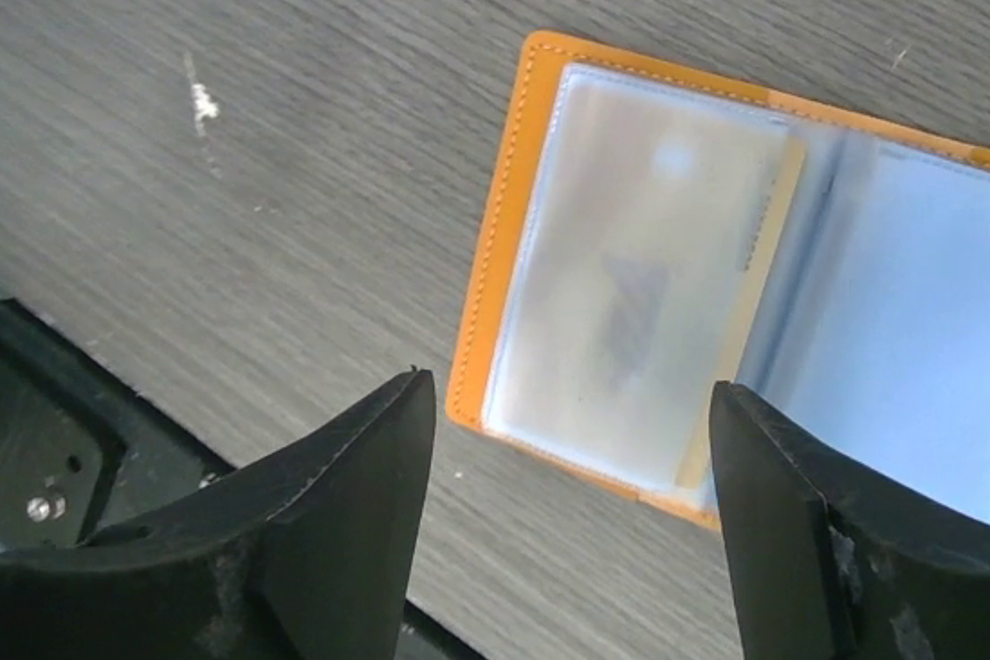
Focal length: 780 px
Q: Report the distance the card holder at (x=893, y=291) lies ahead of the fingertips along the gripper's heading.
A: 0.025 m
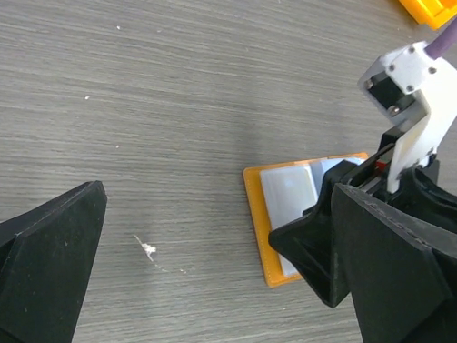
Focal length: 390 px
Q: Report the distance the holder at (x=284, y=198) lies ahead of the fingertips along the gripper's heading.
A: 0.109 m
